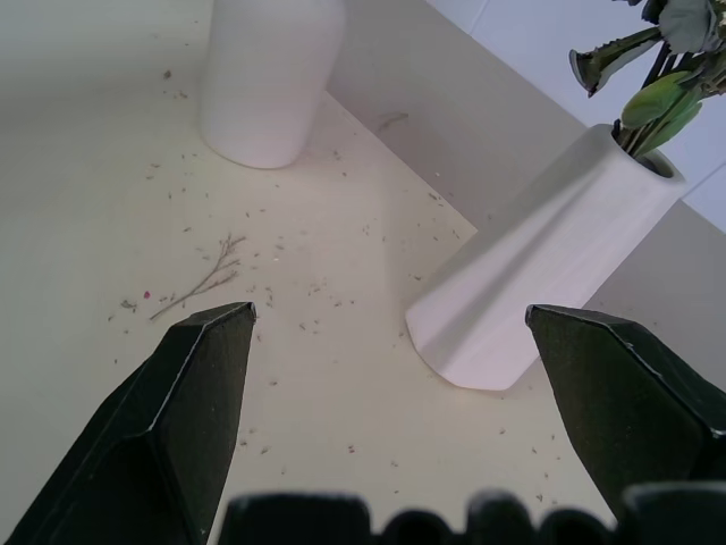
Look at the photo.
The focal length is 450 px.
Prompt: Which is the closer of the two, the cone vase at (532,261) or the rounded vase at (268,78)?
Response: The cone vase is the nearer one.

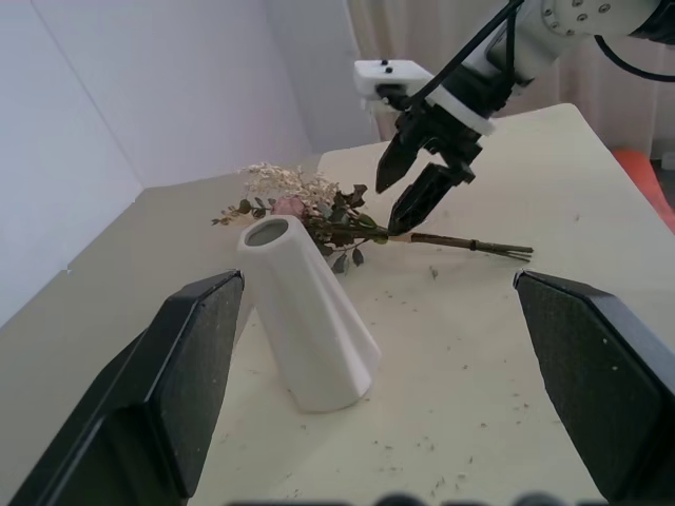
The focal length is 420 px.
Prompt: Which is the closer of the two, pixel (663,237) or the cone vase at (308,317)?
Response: The cone vase at (308,317) is the nearer one.

